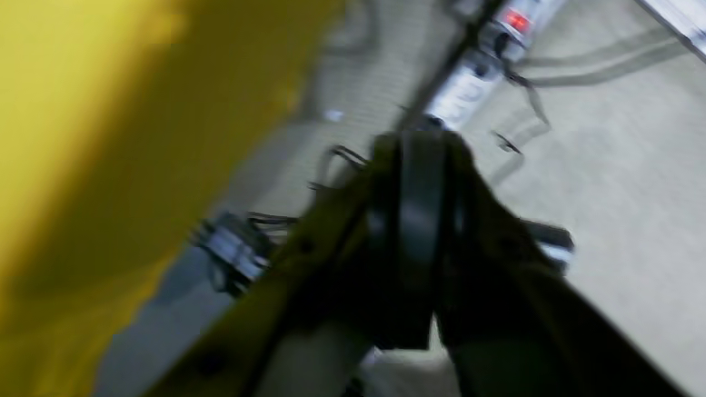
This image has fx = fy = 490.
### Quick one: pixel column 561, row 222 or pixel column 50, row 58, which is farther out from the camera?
pixel column 561, row 222

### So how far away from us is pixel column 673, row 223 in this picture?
834 mm

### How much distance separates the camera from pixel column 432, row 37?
869 mm

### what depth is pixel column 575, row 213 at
887 mm

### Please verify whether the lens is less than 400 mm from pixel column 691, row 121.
no

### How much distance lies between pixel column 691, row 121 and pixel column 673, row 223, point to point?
190 mm

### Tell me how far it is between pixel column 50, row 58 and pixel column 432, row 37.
792 mm

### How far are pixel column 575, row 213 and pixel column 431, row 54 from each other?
401 mm

